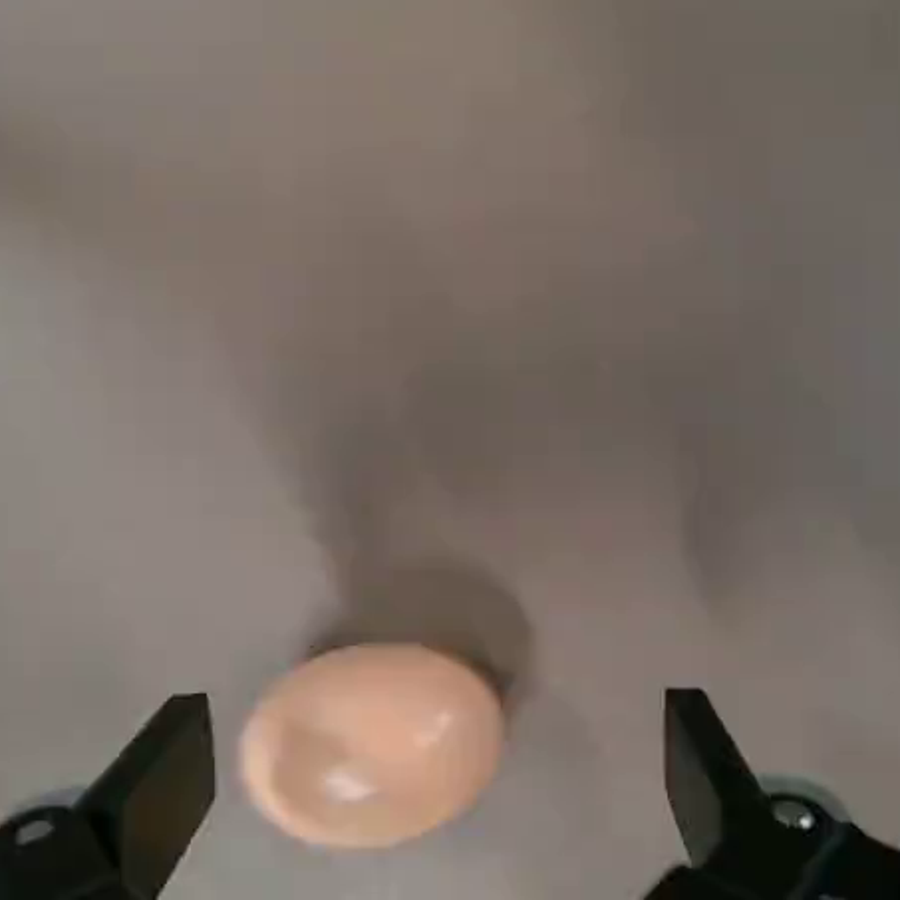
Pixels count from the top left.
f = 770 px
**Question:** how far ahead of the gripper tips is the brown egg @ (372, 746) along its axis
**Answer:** It's 0.007 m.

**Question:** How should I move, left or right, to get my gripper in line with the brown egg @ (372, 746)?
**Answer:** Left, as far as I can tell.

